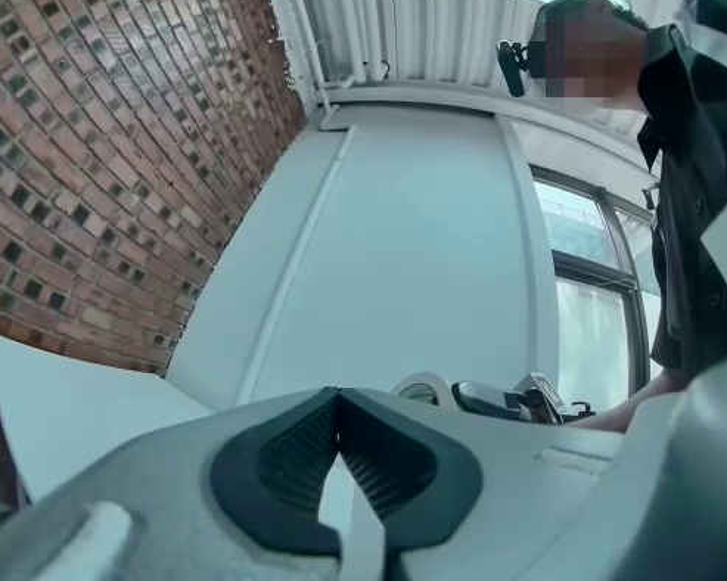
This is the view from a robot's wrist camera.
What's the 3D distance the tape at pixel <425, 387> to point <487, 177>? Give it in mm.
around 1138 mm
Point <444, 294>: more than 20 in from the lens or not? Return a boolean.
true
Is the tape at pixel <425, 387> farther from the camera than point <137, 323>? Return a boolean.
false
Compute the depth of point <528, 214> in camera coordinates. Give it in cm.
around 83.5 cm
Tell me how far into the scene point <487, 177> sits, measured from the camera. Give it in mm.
around 987 mm
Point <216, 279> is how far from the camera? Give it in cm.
around 84.7 cm
